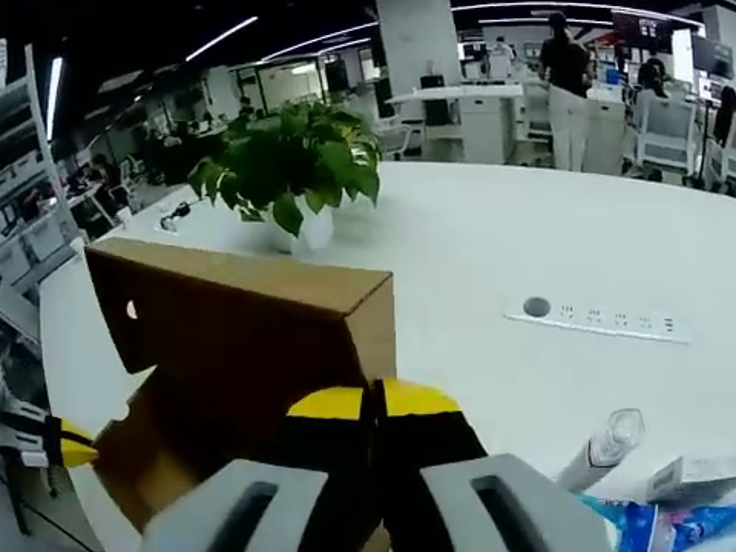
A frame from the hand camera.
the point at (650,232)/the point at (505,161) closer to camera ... the point at (650,232)
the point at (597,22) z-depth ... 3.29 meters
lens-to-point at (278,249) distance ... 0.68 meters
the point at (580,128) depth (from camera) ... 1.92 meters
